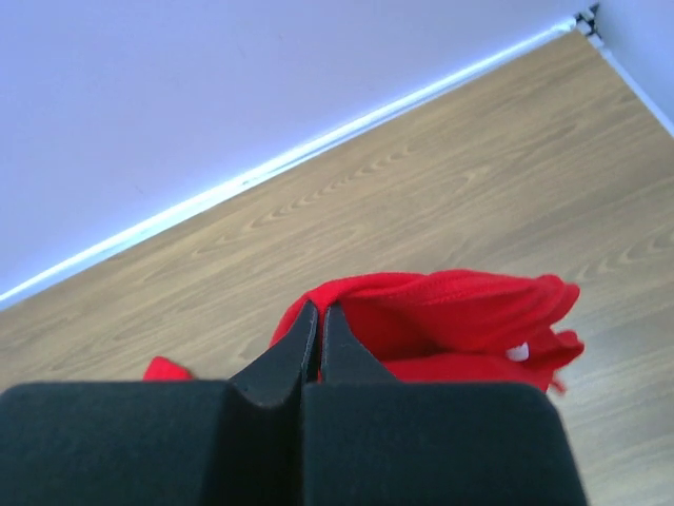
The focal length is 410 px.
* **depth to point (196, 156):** 569mm
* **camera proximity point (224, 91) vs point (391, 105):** Point (224, 91)
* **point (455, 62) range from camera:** 553mm
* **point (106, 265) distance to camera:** 656mm
